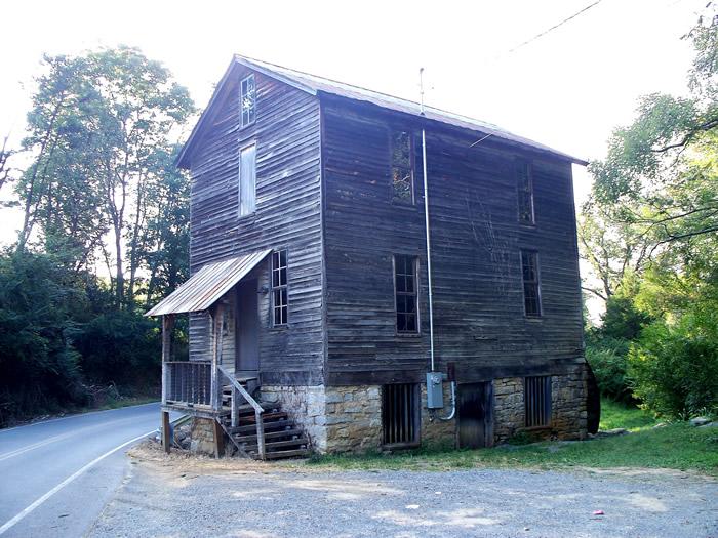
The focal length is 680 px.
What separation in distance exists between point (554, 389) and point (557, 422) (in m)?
0.94

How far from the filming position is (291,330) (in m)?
15.7

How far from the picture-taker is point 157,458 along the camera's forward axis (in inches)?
632

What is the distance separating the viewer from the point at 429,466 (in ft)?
44.2

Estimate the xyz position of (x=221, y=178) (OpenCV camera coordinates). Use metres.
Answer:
(-3.83, -2.51, 19.03)

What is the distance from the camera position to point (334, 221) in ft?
50.1

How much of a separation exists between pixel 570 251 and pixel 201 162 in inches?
447

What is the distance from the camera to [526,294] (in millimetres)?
19453

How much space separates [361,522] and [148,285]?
35.1 metres

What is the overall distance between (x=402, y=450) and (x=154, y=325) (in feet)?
80.5

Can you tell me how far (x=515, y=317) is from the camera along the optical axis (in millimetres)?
18750

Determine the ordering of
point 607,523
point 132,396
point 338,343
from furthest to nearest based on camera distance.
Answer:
point 132,396, point 338,343, point 607,523

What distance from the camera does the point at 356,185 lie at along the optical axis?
15836 mm

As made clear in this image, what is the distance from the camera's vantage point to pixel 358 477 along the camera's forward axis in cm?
1211

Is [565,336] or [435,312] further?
[565,336]

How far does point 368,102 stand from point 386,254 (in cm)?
353

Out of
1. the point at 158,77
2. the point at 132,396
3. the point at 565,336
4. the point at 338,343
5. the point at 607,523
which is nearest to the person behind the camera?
the point at 607,523

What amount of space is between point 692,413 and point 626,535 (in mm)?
13231

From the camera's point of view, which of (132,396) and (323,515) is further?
(132,396)

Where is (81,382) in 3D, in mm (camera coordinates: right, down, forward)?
(-12356, 5070, 30500)

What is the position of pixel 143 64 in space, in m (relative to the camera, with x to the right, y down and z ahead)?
(-12.66, -12.03, 40.16)

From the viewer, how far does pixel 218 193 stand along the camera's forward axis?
62.4 ft

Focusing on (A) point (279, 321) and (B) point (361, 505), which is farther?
(A) point (279, 321)
